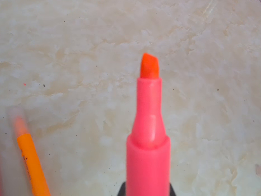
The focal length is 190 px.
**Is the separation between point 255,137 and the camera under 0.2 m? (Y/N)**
N.

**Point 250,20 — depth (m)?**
0.502

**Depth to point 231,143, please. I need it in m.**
0.317

